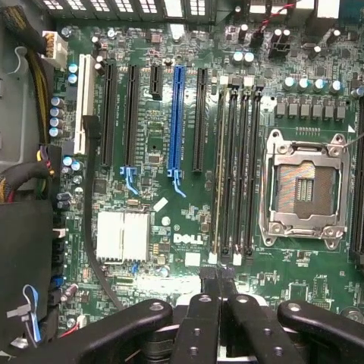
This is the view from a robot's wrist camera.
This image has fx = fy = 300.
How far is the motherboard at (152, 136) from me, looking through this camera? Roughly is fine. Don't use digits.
two hundred seventy-two millimetres
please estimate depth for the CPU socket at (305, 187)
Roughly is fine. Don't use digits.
two hundred fifty-nine millimetres
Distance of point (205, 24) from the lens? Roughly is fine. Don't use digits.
two hundred sixty-eight millimetres
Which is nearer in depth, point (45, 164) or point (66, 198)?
point (45, 164)
